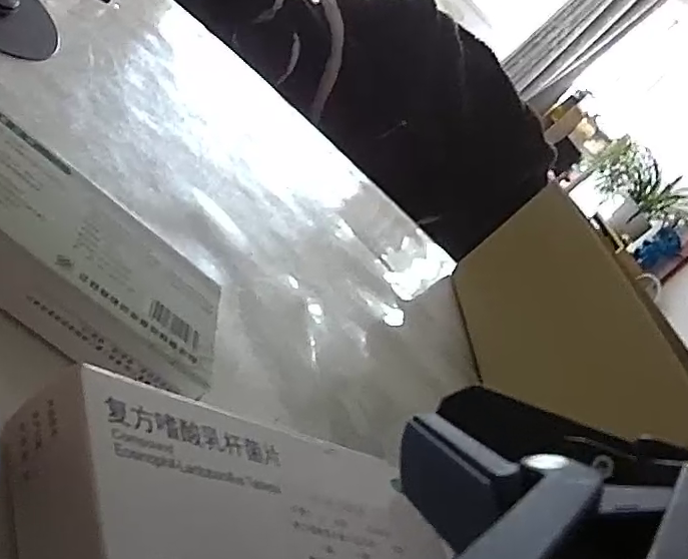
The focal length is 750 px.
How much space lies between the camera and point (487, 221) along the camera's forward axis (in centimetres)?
119.0

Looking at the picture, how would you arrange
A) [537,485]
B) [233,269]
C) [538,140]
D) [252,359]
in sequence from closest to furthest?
1. [537,485]
2. [252,359]
3. [233,269]
4. [538,140]

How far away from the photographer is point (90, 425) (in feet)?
0.444

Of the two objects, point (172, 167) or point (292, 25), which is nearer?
point (172, 167)

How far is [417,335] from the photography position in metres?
0.441

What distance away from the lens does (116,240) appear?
0.207m

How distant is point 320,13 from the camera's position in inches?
39.66

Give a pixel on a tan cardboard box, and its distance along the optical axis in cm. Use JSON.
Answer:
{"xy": [577, 329], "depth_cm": 43.1}

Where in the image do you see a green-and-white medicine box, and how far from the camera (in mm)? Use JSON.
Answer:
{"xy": [36, 248], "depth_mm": 176}

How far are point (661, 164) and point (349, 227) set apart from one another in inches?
152.00

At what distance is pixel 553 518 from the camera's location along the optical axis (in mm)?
87

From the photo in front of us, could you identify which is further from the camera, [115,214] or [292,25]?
[292,25]

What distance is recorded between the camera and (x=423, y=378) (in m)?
0.401

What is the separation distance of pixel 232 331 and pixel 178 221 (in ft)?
0.176

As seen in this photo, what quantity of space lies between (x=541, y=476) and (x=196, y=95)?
13.82 inches

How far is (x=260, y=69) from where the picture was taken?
94.6 cm

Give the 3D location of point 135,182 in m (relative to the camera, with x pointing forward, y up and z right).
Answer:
(0.289, 0.039, -0.083)

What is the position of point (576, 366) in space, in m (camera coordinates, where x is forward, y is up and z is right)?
(0.411, -0.049, 0.134)

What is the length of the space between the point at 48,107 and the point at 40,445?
172 millimetres
